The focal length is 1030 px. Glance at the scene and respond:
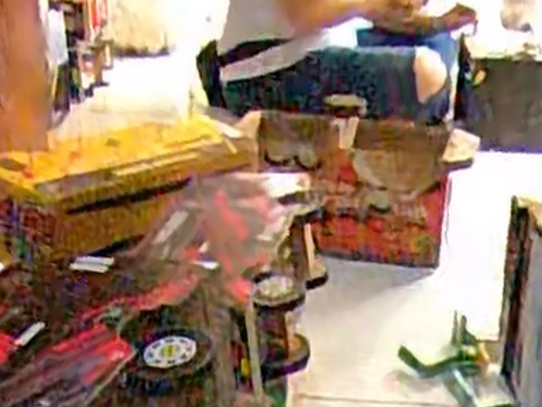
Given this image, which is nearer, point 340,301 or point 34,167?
point 34,167

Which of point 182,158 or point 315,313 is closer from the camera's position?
point 182,158

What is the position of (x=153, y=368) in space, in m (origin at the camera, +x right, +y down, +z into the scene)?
(-0.064, 0.090, 0.565)

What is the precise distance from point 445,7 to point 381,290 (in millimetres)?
905

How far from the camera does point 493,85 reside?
2.28m

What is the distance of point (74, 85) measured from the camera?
218.7cm

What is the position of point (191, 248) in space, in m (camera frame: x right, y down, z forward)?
(-0.079, 0.044, 1.021)

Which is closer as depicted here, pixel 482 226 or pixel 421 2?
pixel 482 226

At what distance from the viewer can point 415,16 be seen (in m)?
2.22

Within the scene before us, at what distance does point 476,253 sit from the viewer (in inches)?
58.45

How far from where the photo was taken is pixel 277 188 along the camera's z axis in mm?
1080

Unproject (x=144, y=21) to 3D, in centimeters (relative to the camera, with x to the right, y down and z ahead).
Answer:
(-29.6, -42.5, 242.0)

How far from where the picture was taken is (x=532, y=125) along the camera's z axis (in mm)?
2332

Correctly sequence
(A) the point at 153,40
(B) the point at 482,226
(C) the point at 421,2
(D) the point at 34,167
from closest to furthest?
(D) the point at 34,167 → (B) the point at 482,226 → (C) the point at 421,2 → (A) the point at 153,40

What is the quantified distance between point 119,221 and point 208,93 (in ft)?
4.34

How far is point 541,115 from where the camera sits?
90.64 inches

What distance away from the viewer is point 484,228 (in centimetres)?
147.4

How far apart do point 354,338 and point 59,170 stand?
577 mm

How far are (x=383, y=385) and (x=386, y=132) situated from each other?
17.18 inches

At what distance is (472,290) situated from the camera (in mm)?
1486

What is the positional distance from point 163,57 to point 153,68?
77 mm

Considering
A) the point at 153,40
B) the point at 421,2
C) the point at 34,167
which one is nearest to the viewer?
the point at 34,167

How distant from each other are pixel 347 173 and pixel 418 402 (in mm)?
439
